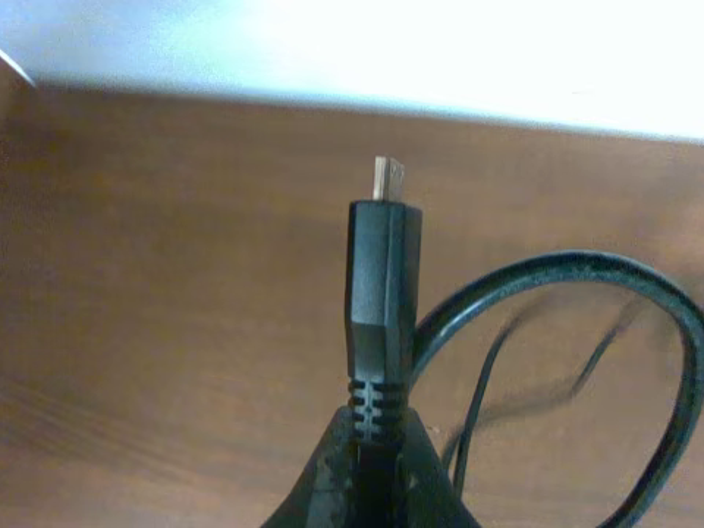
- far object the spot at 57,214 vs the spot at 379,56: spot at 57,214
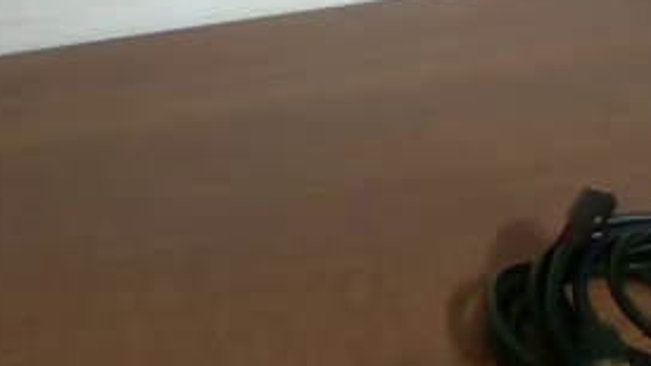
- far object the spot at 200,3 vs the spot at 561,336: spot at 200,3
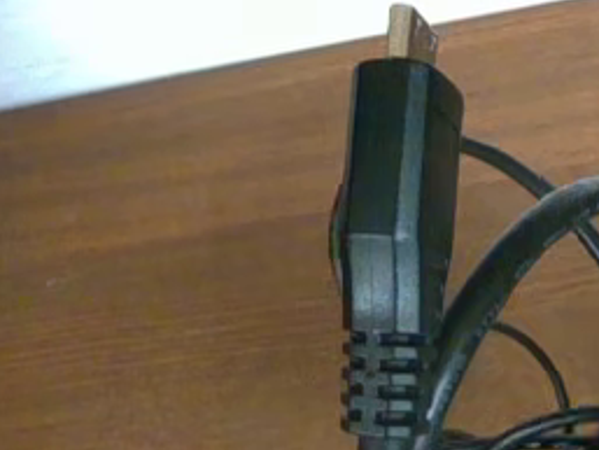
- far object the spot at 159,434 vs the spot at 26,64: spot at 26,64
